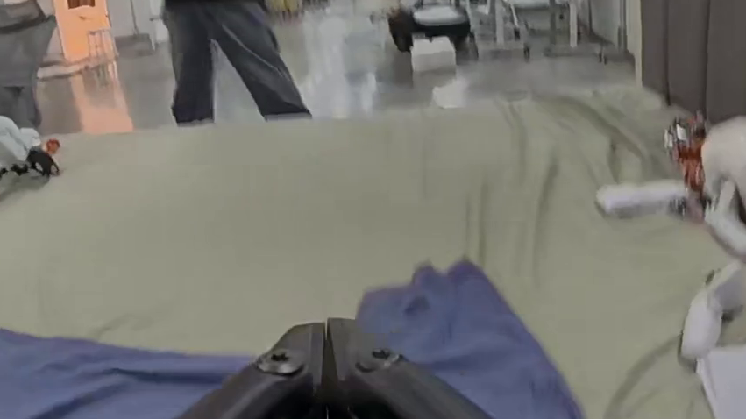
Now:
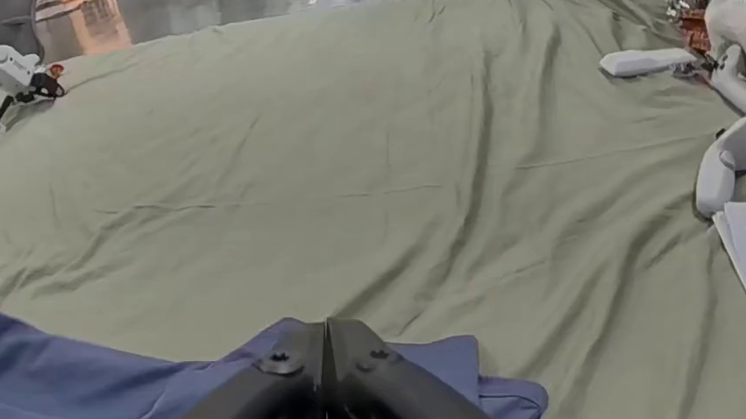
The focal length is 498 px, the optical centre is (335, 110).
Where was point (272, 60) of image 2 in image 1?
[270, 168]
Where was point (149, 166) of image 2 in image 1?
[141, 270]
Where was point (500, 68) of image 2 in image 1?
[497, 198]
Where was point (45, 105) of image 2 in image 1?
[38, 182]
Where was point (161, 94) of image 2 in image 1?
[157, 190]
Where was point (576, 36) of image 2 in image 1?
[573, 166]
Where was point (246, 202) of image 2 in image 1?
[237, 322]
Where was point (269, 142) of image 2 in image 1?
[263, 260]
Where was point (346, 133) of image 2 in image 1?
[341, 258]
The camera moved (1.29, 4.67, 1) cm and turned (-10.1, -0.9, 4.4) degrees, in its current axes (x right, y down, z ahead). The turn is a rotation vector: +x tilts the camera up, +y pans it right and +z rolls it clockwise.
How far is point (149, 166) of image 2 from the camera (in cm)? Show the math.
In image 1: (141, 270)
Lens distortion: too large to triangulate
Estimated depth ≈ 65.9 cm
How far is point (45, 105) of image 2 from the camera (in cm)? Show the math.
In image 1: (38, 182)
Lens distortion: too large to triangulate
Estimated depth ≈ 103.3 cm
